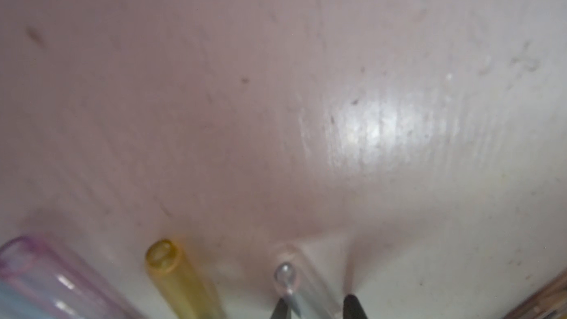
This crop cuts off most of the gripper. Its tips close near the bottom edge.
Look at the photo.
how far r the fingers from the colourless cap seen at (313, 317)
[metres] 0.009
